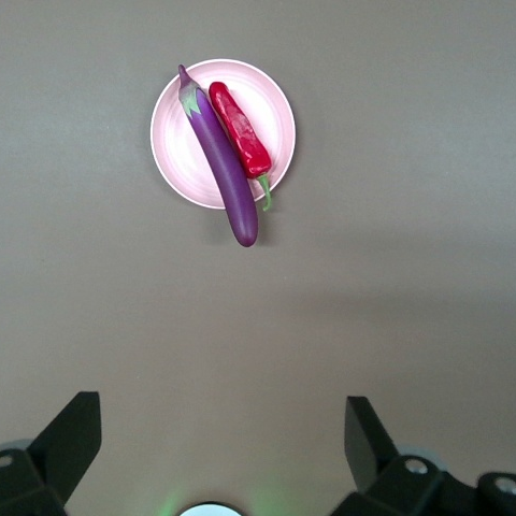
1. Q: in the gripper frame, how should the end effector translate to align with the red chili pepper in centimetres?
1.6 centimetres right / 16.7 centimetres up
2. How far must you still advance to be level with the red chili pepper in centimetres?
40.0 centimetres
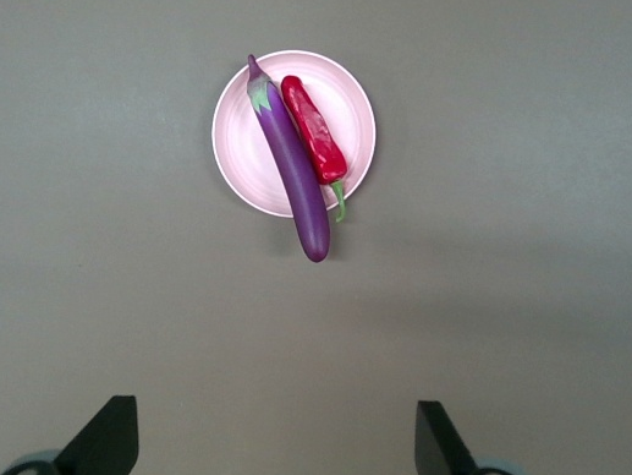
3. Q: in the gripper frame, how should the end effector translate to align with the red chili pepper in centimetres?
3.1 centimetres right / 13.4 centimetres up
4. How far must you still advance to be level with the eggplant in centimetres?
39.3 centimetres
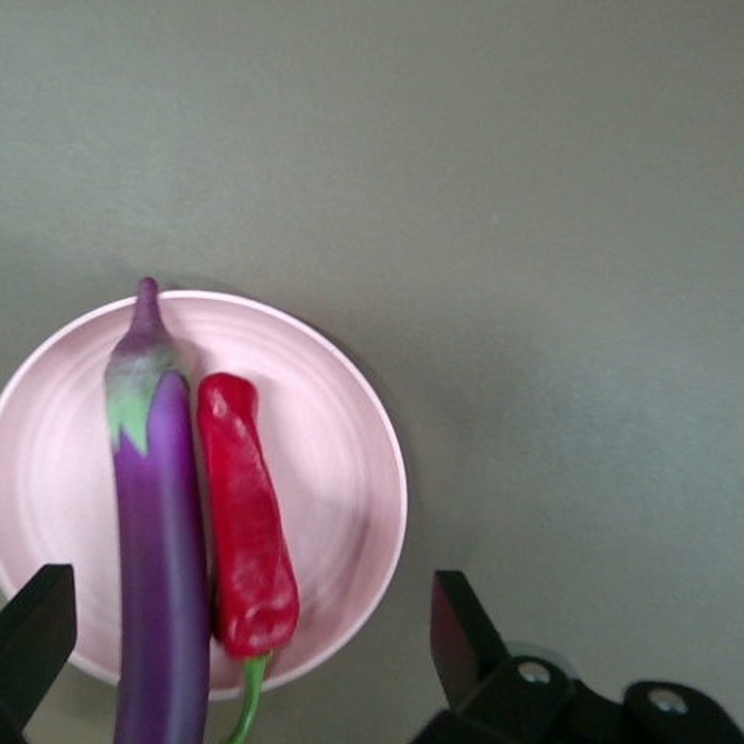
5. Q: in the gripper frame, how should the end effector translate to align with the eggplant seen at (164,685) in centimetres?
4.4 centimetres left / 7.6 centimetres down
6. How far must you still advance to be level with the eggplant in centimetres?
8.4 centimetres
